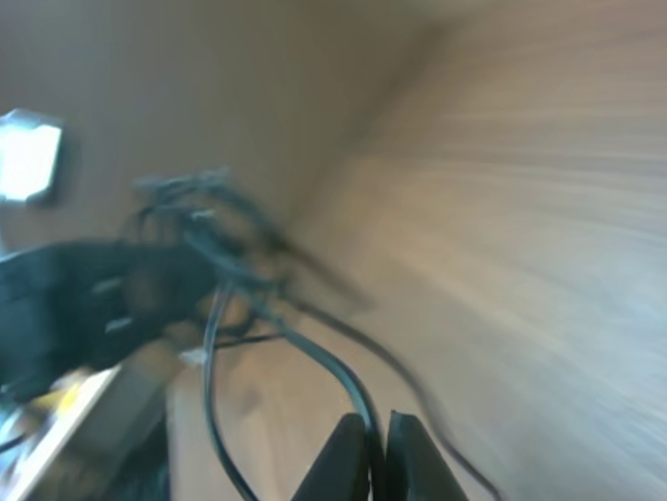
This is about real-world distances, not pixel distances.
Distance (pixel (360, 225), pixel (587, 68))	12.8 in
point-to-point distance pixel (480, 492)–pixel (425, 57)	28.0 in
depth at pixel (425, 57)	33.5 in
sensor-to-pixel (506, 207) distance	18.1 in
depth to pixel (587, 68)	18.8 in
pixel (461, 197) z-depth	20.9 in
viewer distance to pixel (112, 485)	84.9 in
